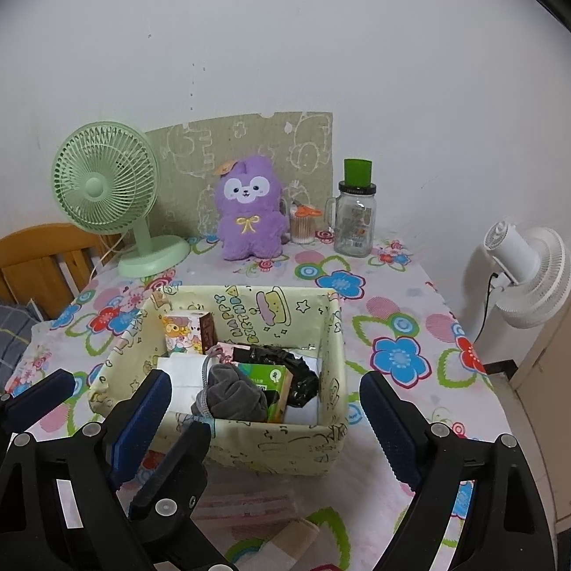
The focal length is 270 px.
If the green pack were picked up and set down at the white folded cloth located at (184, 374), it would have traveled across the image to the left.
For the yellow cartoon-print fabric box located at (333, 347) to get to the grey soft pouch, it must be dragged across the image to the left.
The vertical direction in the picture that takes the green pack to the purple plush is up.
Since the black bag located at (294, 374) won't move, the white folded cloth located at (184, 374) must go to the right in the image to meet it.
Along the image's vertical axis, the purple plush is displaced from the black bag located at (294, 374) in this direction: up.
